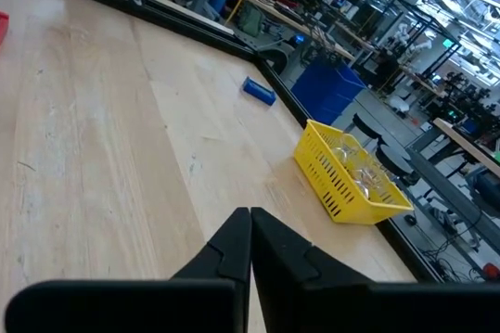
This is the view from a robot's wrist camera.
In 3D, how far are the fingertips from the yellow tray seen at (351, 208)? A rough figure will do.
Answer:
12 in
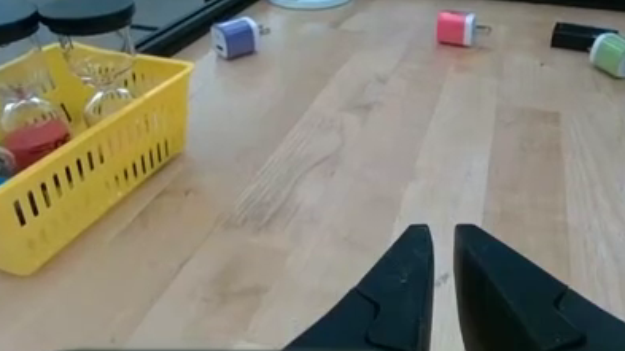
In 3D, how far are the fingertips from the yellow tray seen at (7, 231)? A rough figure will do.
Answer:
8 in
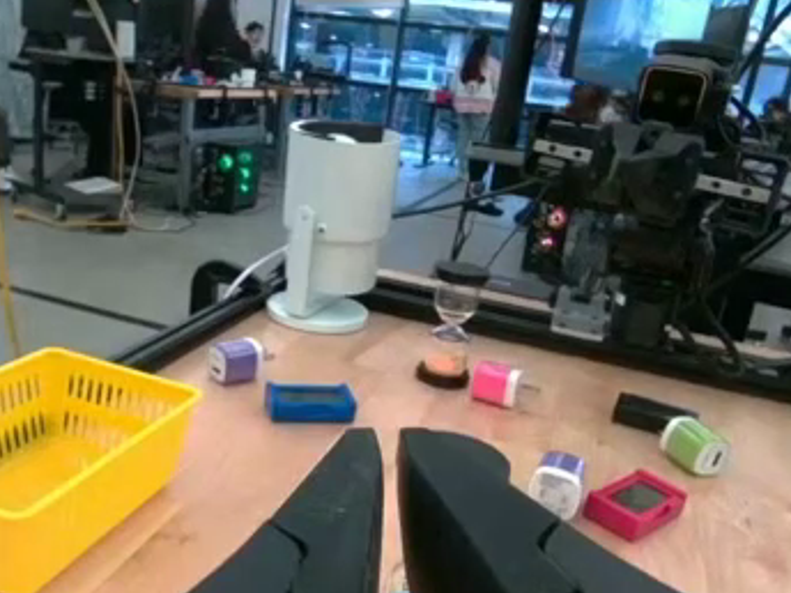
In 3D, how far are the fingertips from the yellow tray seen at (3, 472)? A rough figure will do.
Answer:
14 in
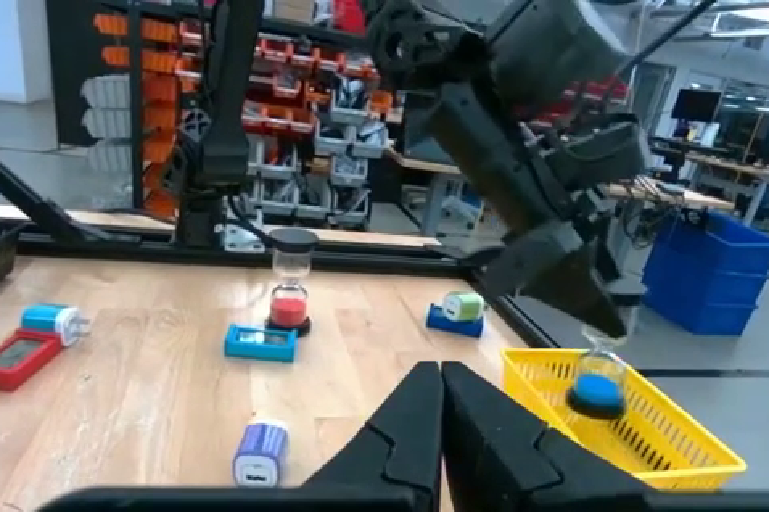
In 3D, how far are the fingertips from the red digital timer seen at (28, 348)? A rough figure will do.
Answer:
17 in
